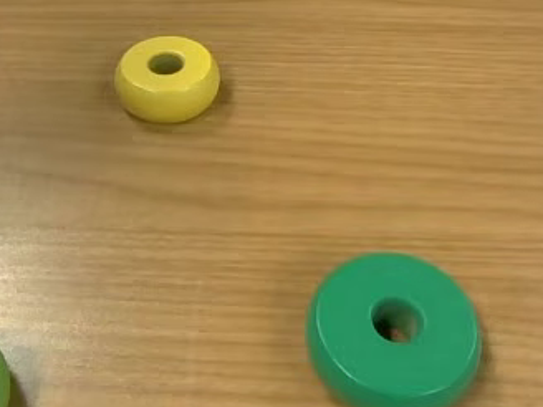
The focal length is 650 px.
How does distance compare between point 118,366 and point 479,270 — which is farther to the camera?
point 479,270

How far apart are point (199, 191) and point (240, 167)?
22 mm

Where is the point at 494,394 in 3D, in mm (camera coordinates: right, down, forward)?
(75, 64, 219)

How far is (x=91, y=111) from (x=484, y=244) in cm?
18.6

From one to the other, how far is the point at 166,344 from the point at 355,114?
14.4 cm

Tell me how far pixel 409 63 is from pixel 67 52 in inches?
7.10

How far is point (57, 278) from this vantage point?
244 millimetres

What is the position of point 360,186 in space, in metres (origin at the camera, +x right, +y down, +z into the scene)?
(0.038, -0.008, 0.278)

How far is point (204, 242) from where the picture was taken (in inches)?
10.10

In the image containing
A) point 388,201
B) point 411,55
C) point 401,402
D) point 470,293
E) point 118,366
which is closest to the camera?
point 401,402

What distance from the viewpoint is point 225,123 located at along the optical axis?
301mm

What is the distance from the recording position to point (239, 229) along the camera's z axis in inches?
10.29

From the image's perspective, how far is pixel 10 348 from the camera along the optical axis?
0.739 feet

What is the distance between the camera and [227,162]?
0.935 feet

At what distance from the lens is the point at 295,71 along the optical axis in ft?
1.08

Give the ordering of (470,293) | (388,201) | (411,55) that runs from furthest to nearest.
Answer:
(411,55) → (388,201) → (470,293)

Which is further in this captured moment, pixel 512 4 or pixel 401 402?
pixel 512 4

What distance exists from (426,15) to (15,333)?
0.27 m

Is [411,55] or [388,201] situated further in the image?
[411,55]

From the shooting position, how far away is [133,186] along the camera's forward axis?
27.4cm

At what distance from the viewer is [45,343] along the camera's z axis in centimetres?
22.7

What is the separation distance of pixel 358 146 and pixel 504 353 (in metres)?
0.11

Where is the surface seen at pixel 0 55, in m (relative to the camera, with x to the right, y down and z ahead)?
(-0.140, -0.077, 0.329)
